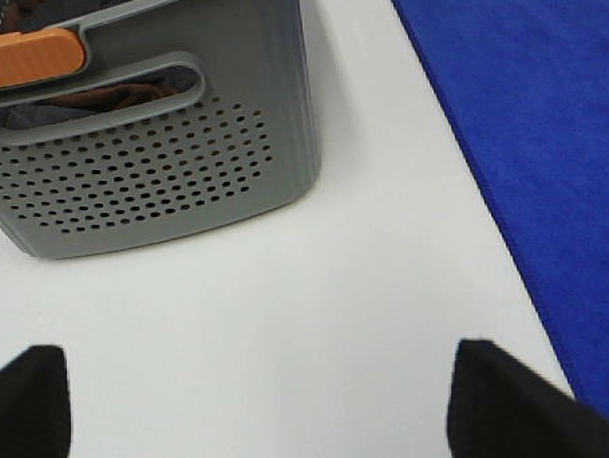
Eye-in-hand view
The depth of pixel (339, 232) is 44.7 centimetres.
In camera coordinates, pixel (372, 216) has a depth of 45.1 centimetres.
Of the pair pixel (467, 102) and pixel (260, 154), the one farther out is pixel (467, 102).
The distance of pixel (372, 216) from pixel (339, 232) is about 2.5 centimetres.
